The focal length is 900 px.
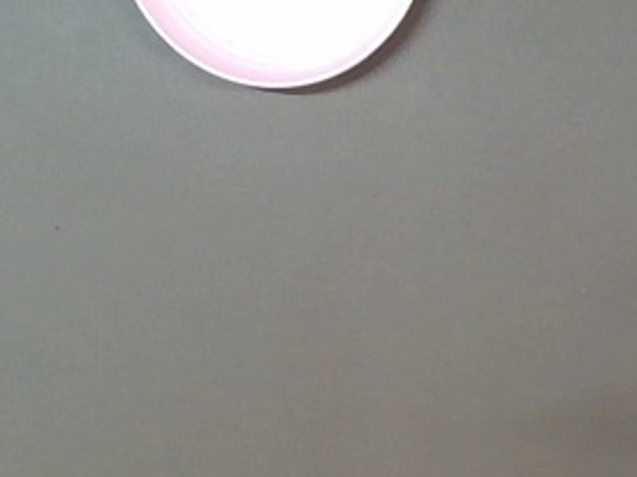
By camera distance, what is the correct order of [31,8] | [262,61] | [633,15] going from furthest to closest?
[31,8] > [262,61] > [633,15]

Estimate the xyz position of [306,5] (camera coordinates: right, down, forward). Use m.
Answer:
(-0.005, -0.148, 0.605)

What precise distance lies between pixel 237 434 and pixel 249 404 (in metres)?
0.025

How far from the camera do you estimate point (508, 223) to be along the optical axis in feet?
1.973

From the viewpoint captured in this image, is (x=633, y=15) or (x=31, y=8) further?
(x=31, y=8)

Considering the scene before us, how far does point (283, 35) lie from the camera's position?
2.000 feet

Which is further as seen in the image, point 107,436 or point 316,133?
point 107,436

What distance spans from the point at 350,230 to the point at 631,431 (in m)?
0.242

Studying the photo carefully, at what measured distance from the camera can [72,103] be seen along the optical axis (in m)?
0.654

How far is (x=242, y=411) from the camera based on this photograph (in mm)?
657

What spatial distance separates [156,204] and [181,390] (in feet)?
0.435

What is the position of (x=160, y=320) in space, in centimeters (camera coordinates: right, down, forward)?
(-10.9, 6.0, 66.1)

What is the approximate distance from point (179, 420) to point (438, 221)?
0.783ft

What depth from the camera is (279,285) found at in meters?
0.640

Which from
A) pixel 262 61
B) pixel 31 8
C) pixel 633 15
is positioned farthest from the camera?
pixel 31 8

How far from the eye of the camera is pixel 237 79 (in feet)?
1.989

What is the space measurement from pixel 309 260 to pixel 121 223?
0.435ft

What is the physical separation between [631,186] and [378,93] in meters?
0.179

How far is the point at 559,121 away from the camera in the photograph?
58.7 centimetres

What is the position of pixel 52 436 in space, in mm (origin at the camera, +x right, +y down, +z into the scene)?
(-193, 147, 690)

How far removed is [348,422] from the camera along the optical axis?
25.25 inches

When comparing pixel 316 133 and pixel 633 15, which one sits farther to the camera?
pixel 316 133

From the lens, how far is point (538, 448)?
0.615 meters
